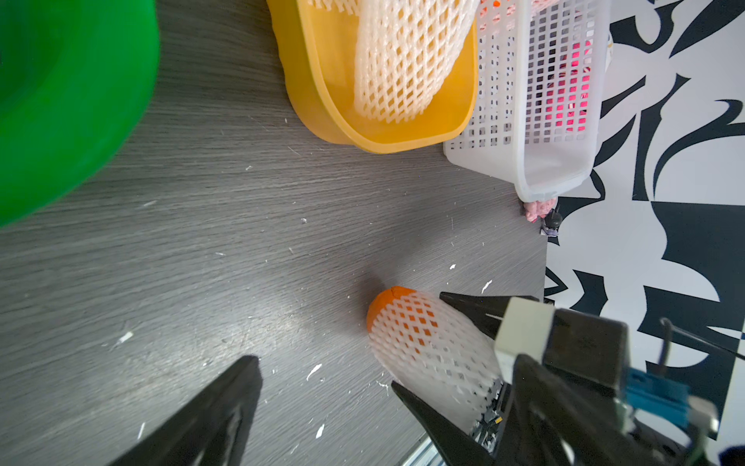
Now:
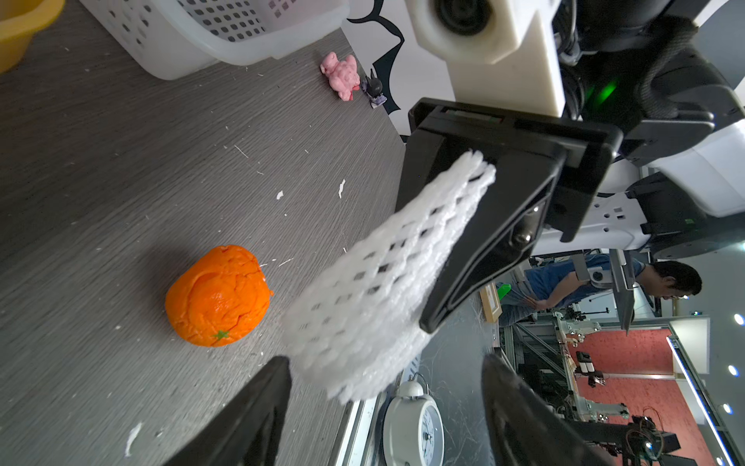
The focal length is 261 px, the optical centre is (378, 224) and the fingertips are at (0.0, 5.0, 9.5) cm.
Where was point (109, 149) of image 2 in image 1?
[404, 189]
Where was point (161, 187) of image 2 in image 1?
[409, 224]
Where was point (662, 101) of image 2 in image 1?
out of view
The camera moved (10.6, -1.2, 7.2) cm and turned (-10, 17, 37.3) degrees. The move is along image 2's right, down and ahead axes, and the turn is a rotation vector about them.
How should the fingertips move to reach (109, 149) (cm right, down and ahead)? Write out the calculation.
Same point in image 1: (404, 189)
Lens distortion: small
With the camera's turn undone = (404, 189) rotated by (10, -17, -37.3) degrees = (287, 159)
Shift in x = 287 - 109 = 178 px
Pixels from centre = 287 - 378 = -91 px
Depth = (focal length * move right - pixels from centre * move ahead) / shift = (261 * 10.6 - (-91) * 7.2) / 178 = (2766.6 - (-655.2)) / 178 = 3421.8 / 178 = 19.2 cm
Right of the camera ≈ -20.0 cm
Down from the camera ≈ -5.2 cm
Offset = (right, down, depth) - fingertips = (-20.0, -5.2, 19.2) - (0.0, 5.0, 9.5) = (-20.0, -10.2, 9.7) cm
Would closing now pinch that exact spot? no
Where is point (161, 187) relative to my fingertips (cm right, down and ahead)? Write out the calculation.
Same point in image 1: (409, 224)
Lens distortion: small
With the camera's turn undone = (409, 224) rotated by (10, -17, -37.3) degrees = (315, 186)
Shift in x = 315 - 161 = 154 px
Pixels from centre = 315 - 378 = -63 px
Depth = (focal length * move right - pixels from centre * move ahead) / shift = (261 * 10.6 - (-63) * 7.2) / 154 = (2766.6 - (-453.6)) / 154 = 3220.2 / 154 = 20.9 cm
Right of the camera ≈ -17.5 cm
Down from the camera ≈ -2.8 cm
Offset = (right, down, depth) - fingertips = (-17.5, -2.8, 20.9) - (0.0, 5.0, 9.5) = (-17.5, -7.8, 11.4) cm
Would closing now pinch that exact spot? no
